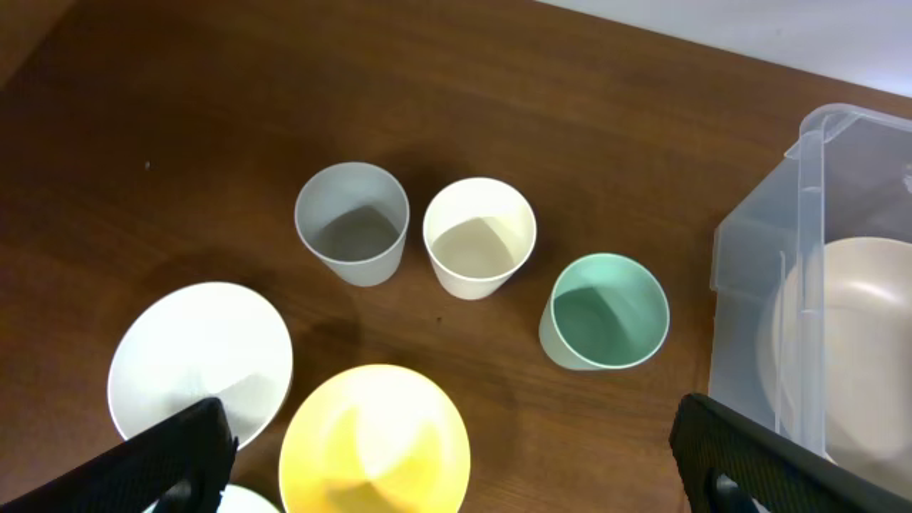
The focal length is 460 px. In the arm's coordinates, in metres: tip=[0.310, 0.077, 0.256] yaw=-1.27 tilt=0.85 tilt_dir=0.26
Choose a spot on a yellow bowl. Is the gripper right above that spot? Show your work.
Yellow bowl: pixel (375, 446)
Where the gripper would land: (438, 441)
Error right in the picture ≈ -0.046 m
Error up in the picture ≈ -0.003 m
Picture right, in the arm's axes = (cos(yaw), sin(yaw)) = (cos(-1.27), sin(-1.27)) = (0.296, -0.955)
Picture up, in the arm's axes = (-sin(yaw), cos(yaw)) = (0.955, 0.296)
Move = error right · picture right + error up · picture up = -0.046 · (0.296, -0.955) + (-0.003) · (0.955, 0.296) = (-0.016, 0.043) m
Goal = tip + move = (0.310, 0.077) + (-0.016, 0.043) = (0.294, 0.120) m
Distance to move = √((-0.016)² + 0.043²) = 0.046 m
Lined up (within 0.02 m)? 0.046 ≥ 0.02, so no
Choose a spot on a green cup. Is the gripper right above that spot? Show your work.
Green cup: pixel (606, 318)
Where the gripper would land: (438, 441)
Error right in the picture ≈ 0.131 m
Error up in the picture ≈ 0.092 m
Picture right, in the arm's axes = (cos(yaw), sin(yaw)) = (cos(-1.27), sin(-1.27)) = (0.296, -0.955)
Picture up, in the arm's axes = (-sin(yaw), cos(yaw)) = (0.955, 0.296)
Move = error right · picture right + error up · picture up = 0.131 · (0.296, -0.955) + 0.092 · (0.955, 0.296) = (0.127, -0.098) m
Goal = tip + move = (0.310, 0.077) + (0.127, -0.098) = (0.437, -0.021) m
Distance to move = √(0.127² + (-0.098)²) = 0.160 m
Lined up (within 0.02 m)? 0.160 ≥ 0.02, so no
